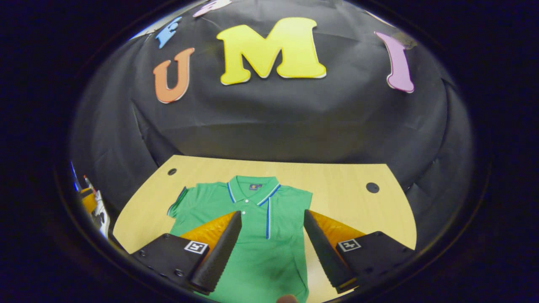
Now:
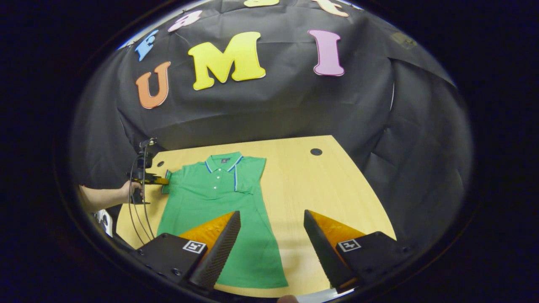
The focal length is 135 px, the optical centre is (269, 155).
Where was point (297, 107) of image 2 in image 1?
[359, 125]
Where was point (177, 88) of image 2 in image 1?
[200, 81]
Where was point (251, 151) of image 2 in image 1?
[291, 178]
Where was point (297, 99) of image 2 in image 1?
[361, 115]
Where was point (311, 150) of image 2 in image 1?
[367, 185]
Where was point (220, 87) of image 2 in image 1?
[258, 84]
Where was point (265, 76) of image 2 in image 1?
[324, 77]
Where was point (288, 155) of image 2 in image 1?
[341, 190]
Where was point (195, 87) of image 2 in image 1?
[223, 81]
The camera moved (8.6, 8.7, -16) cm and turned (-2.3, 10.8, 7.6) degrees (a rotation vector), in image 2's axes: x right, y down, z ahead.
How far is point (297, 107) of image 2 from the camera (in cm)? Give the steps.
Same point in image 1: (359, 125)
Lens distortion: too large to triangulate
Depth ≈ 58.4 cm
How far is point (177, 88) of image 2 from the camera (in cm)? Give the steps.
Same point in image 1: (200, 81)
Lens distortion: too large to triangulate
Depth ≈ 48.4 cm
